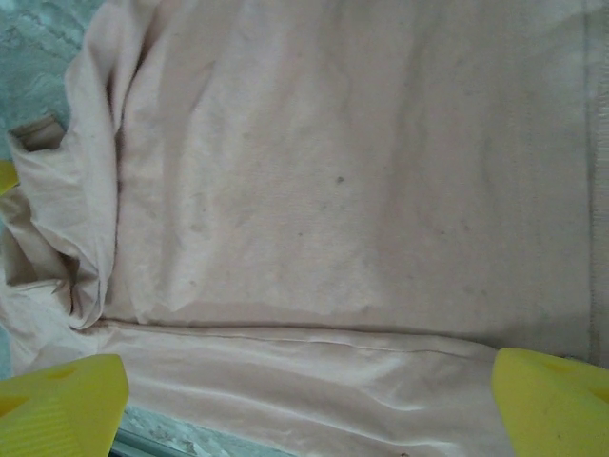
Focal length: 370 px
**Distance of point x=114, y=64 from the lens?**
264 millimeters

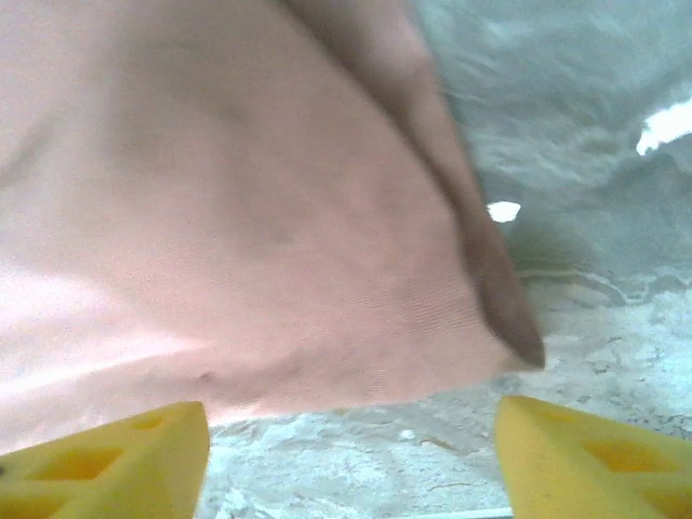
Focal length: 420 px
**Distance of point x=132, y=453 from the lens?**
68 millimeters

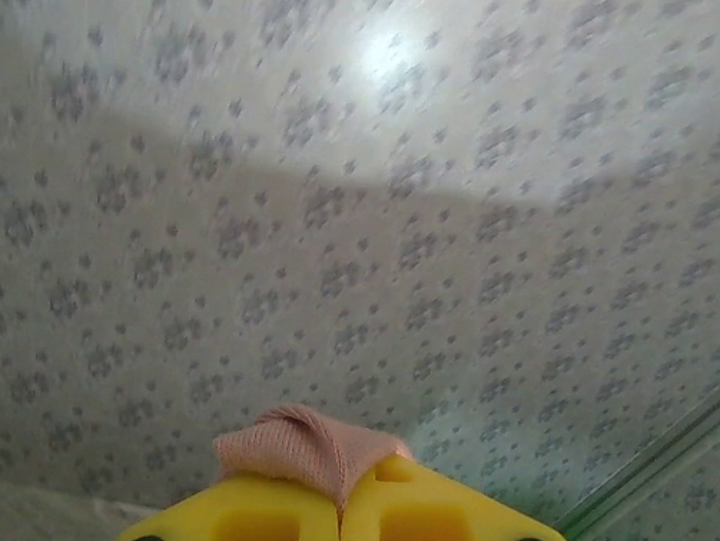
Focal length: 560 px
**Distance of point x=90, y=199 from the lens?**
475 millimeters

